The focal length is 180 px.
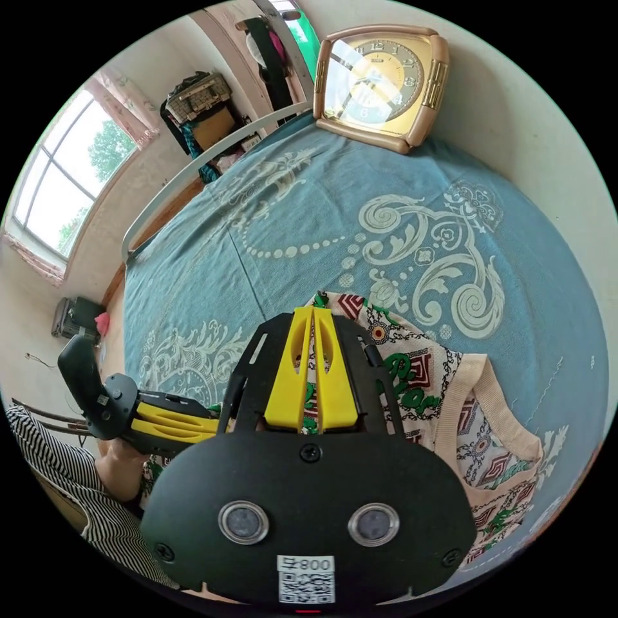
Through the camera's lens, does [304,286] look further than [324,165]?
No

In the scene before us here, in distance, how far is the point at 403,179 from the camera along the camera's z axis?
0.28 metres

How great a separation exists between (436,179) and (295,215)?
1.005ft

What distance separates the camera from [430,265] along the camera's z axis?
0.711 feet

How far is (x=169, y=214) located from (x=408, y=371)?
3.38 meters

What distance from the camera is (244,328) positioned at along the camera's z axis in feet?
0.90

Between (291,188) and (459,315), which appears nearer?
(459,315)

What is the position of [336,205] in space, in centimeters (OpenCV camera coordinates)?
(4.7, -20.2, 30.0)

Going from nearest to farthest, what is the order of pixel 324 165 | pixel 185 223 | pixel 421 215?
pixel 421 215 → pixel 324 165 → pixel 185 223

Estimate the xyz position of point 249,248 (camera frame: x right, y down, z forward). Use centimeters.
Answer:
(-12.1, -12.6, 32.7)

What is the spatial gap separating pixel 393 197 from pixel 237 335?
0.36 metres

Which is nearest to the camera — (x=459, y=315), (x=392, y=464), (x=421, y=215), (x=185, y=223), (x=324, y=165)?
(x=392, y=464)

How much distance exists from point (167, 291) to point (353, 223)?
0.46 metres

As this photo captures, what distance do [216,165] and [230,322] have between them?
7.713ft

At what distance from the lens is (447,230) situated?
222mm

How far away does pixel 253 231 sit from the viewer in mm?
340

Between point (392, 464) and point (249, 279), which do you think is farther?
point (249, 279)

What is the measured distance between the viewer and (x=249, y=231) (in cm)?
34.4

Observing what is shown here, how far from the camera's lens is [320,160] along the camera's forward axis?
1.191 ft

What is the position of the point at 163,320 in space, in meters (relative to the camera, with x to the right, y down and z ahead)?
(-0.353, 0.019, 0.345)

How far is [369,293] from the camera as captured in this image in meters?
0.23

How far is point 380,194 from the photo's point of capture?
0.28 m

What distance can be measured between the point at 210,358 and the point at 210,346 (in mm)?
22
